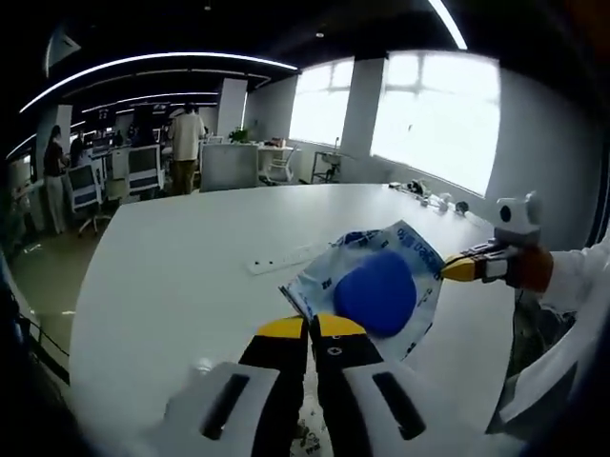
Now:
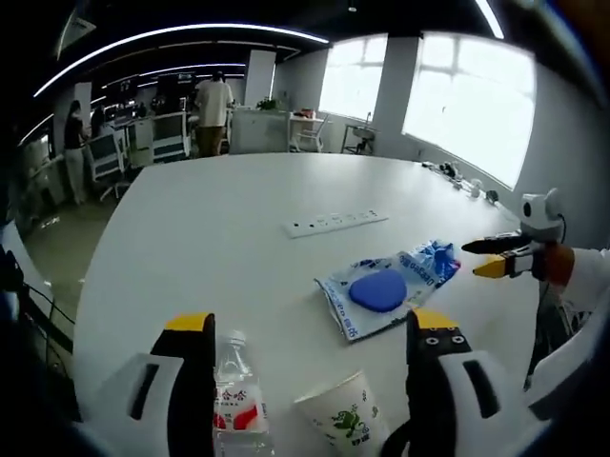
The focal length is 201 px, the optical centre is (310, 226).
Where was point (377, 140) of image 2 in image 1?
[346, 164]
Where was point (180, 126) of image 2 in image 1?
[154, 159]
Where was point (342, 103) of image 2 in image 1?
[311, 129]
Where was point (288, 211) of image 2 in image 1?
[254, 248]
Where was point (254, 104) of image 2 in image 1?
[225, 134]
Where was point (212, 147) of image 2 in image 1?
[185, 179]
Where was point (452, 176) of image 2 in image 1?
[420, 193]
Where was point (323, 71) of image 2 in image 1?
[293, 98]
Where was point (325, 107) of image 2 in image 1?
[295, 134]
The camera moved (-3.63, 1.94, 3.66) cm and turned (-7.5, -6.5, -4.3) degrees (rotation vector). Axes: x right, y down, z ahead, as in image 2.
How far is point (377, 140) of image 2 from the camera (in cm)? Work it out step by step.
Same point in image 1: (346, 164)
Lens distortion: too large to triangulate
Estimated depth ≈ 283.1 cm
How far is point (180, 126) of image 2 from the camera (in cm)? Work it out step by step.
Same point in image 1: (154, 159)
Lens distortion: too large to triangulate
Estimated depth ≈ 166.9 cm
